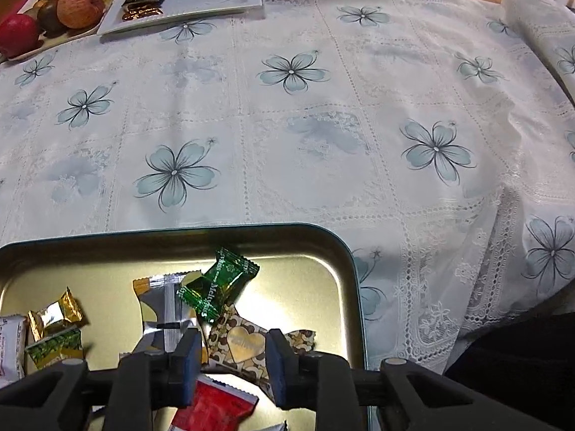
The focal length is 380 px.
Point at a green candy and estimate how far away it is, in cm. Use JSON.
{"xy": [222, 283], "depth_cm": 26.1}
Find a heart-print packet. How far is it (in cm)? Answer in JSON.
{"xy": [240, 346], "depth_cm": 23.7}
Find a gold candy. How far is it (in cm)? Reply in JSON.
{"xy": [56, 313], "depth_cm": 26.7}
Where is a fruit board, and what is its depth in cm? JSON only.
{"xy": [65, 38], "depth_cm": 52.3}
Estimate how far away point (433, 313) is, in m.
0.243
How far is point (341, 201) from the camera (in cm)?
30.6
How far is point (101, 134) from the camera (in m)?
0.385
